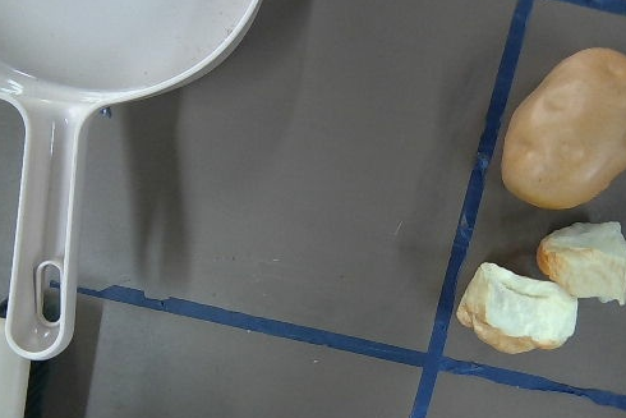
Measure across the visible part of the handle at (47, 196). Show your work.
Actual span ≈ 12.5 cm
Edges: (32, 358), (56, 103)
Span in pixels = sqrt((56 - 32)^2 + (358 - 103)^2) = 256 px
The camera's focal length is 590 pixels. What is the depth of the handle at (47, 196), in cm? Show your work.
Distance from the camera = focal length * actual span / span in pixels = 590 * 12.5 / 256 = 28.8 cm
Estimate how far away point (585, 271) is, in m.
0.32
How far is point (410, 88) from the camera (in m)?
0.36
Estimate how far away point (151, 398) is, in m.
0.39
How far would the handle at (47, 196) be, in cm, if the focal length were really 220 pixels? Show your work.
Distance from the camera = focal length * actual span / span in pixels = 220 * 12.5 / 256 = 10.7 cm
